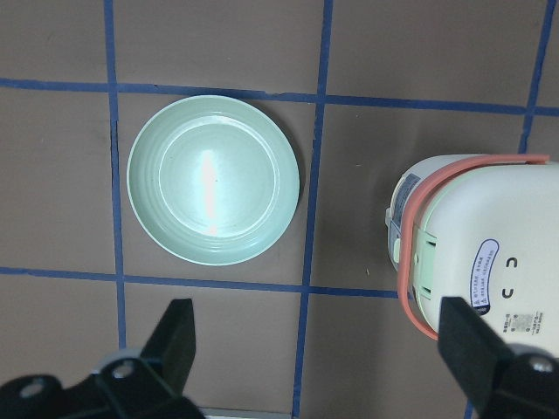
From point x=486, y=211 to the cooker at x=475, y=253 it is 3.3 centimeters.
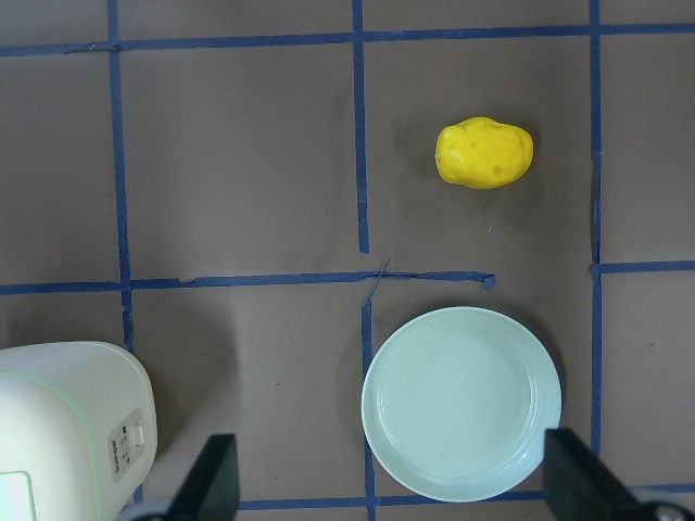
From point x=344, y=431 to the cooker at x=65, y=423 it is 26.9 centimeters.
